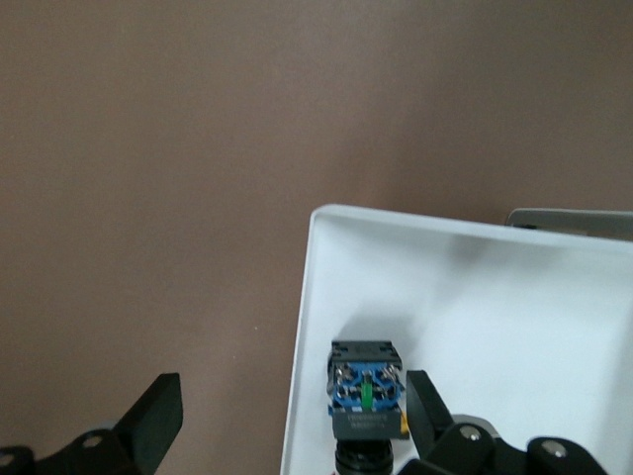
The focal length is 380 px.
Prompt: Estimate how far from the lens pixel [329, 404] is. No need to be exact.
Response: around 19 centimetres

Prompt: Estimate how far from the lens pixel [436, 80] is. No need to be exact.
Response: around 33 centimetres

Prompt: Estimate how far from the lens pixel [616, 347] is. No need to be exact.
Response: around 20 centimetres

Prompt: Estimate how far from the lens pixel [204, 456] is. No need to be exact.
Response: around 38 centimetres

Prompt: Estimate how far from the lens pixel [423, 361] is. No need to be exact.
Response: around 21 centimetres

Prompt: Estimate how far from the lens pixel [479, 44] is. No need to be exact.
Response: around 33 centimetres

